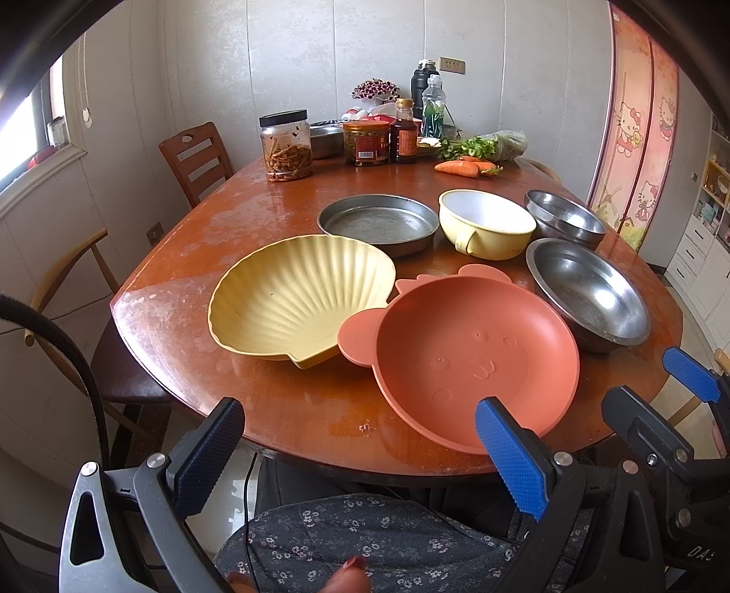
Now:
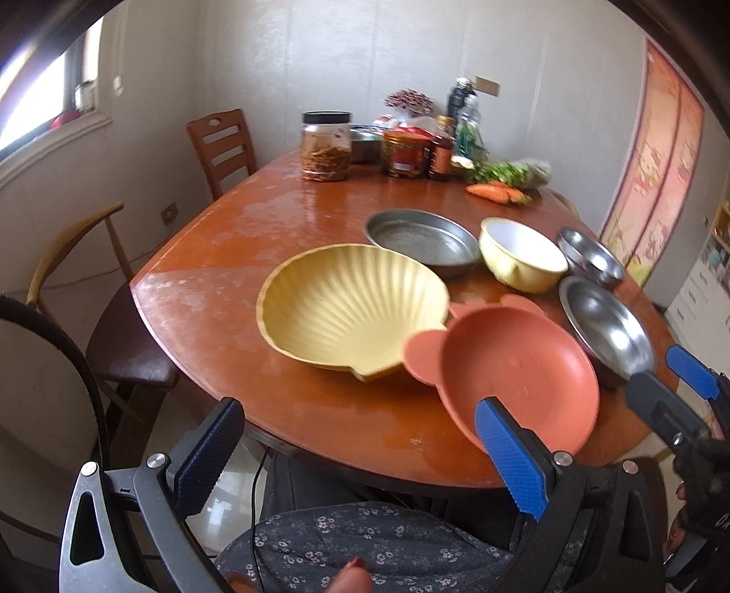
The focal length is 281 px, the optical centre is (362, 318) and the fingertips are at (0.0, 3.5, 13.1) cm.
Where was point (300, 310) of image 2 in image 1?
[252, 307]
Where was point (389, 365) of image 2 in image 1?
[324, 349]
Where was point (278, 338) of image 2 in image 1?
[225, 335]
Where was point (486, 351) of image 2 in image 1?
[442, 327]
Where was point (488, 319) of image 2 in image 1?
[442, 292]
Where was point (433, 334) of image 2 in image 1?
[371, 312]
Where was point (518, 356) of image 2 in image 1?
[482, 328]
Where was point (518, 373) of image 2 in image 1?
[482, 347]
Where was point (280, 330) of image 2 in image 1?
[231, 327]
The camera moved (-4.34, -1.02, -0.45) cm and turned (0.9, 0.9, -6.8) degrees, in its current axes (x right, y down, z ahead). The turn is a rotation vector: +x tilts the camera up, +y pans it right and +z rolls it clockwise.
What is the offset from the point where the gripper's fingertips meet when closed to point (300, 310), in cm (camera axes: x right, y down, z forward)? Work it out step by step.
In image 1: (252, 307)
Lens distortion: too large to triangulate
Depth ≈ 22.8 cm
Right of the camera = (x - centre x) * depth / focal length = (300 - 362) * 22.8 / 281 = -5.0 cm
Down from the camera = (y - centre y) * depth / focal length = (310 - 318) * 22.8 / 281 = -0.6 cm
Offset = (right, down, depth) - fingertips = (-5.0, -0.6, 22.8) - (0.0, 3.5, 13.1) = (-5.0, -4.1, 9.7) cm
Would closing now pinch that exact spot? no
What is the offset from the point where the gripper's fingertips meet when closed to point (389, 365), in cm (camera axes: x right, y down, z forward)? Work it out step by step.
In image 1: (324, 349)
Lens distortion: small
Corrected for the turn = (324, 349) rotated by (-0.9, -0.9, 6.8) degrees = (316, 349)
Disparity in x = 316 - 389 = -73 px
Pixels from centre = 316 - 362 = -46 px
Depth = (focal length * move right - pixels from centre * move ahead) / disparity = (281 * (-4.34) - (-46) * (-0.45)) / (-73) = (-1219.54 - 20.7) / (-73) = -1240.24 / (-73) = 17.0 cm
Right of the camera = (x - centre x) * depth / focal length = (389 - 362) * 17.0 / 281 = 1.6 cm
Down from the camera = (y - centre y) * depth / focal length = (365 - 318) * 17.0 / 281 = 2.8 cm
Offset = (right, down, depth) - fingertips = (1.6, 2.8, 17.0) - (0.0, 3.5, 13.1) = (1.6, -0.7, 3.9) cm
Would closing now pinch that exact spot? no
